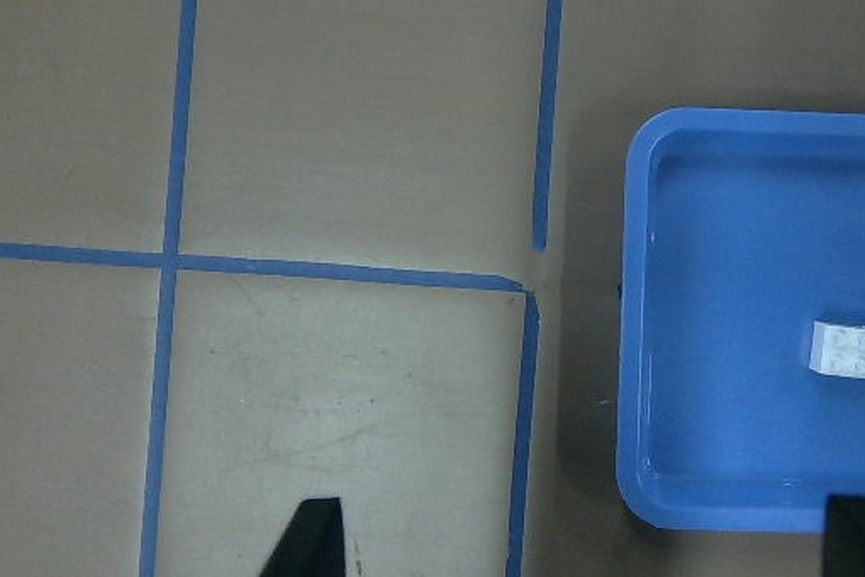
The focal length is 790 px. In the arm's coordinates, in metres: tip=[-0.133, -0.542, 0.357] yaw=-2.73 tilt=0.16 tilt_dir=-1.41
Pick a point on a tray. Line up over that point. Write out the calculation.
Tray: pixel (726, 236)
Where the gripper would land: (529, 331)
Offset right in the picture ≈ 0.133 m
Offset up in the picture ≈ 0.061 m
Picture right, in the arm's axes = (cos(yaw), sin(yaw)) = (cos(-2.73), sin(-2.73)) = (-0.916, -0.400)
Picture up, in the arm's axes = (-sin(yaw), cos(yaw)) = (0.400, -0.916)
Move = offset right × picture right + offset up × picture up = 0.133 × (-0.916, -0.400) + 0.061 × (0.400, -0.916) = (-0.097, -0.109) m
Target = tip + move = (-0.133, -0.542) + (-0.097, -0.109) = (-0.230, -0.651) m
Distance to move = √((-0.097)² + (-0.109)²) = 0.146 m
Already lined up (within 0.02 m)? 0.146 ≥ 0.02, so no
